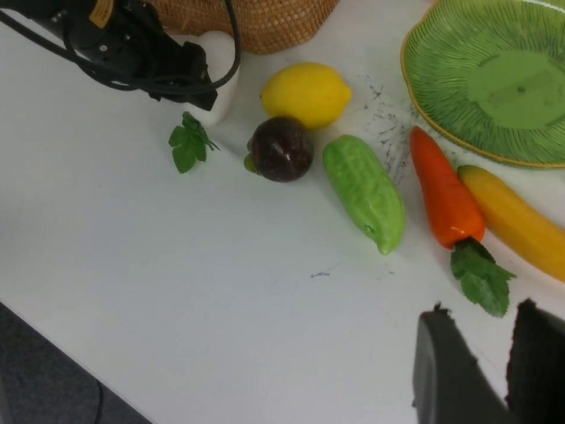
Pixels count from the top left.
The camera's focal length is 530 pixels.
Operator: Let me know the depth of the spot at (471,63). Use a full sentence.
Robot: Along the camera's viewing axis, the spot at (471,63) is 59 centimeters out.
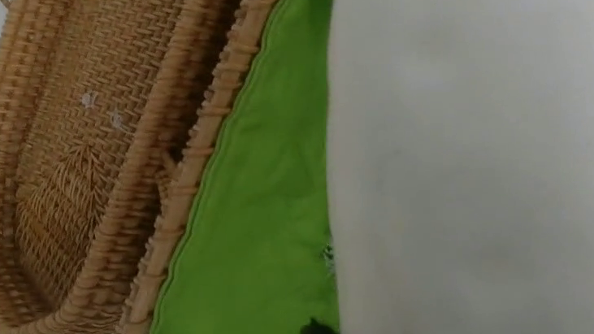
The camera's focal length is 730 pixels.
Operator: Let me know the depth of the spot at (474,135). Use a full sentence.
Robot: Along the camera's viewing axis, the spot at (474,135) is 8 centimeters out.
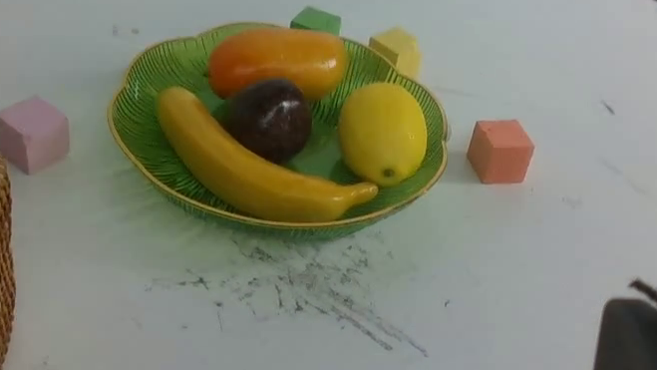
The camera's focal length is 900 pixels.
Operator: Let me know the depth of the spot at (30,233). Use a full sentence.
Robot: Along the camera's viewing axis, the spot at (30,233) is 57 centimeters out.
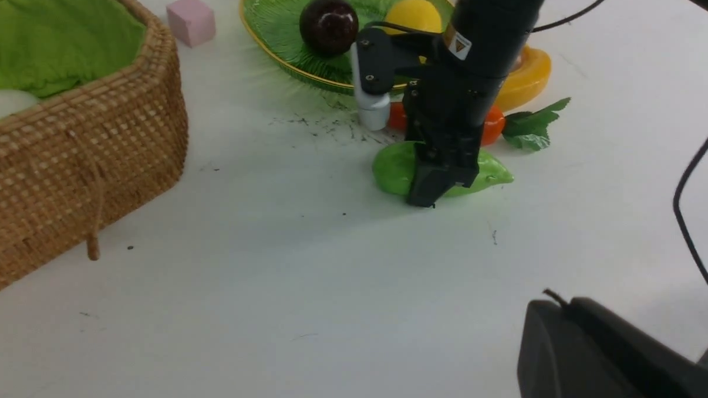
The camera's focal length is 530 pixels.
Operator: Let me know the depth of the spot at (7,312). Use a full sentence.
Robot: Along the camera's viewing axis, the spot at (7,312) is 37 centimeters out.
